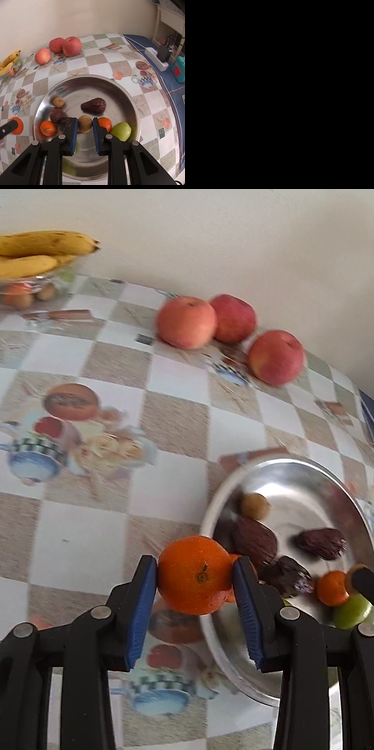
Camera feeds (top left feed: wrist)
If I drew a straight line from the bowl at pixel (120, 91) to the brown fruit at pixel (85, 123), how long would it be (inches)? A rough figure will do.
4
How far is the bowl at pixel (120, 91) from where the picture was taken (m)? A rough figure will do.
0.19
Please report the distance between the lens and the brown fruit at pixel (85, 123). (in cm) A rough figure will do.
12
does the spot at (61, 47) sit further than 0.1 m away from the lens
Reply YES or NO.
YES.
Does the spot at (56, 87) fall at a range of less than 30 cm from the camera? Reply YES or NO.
YES.
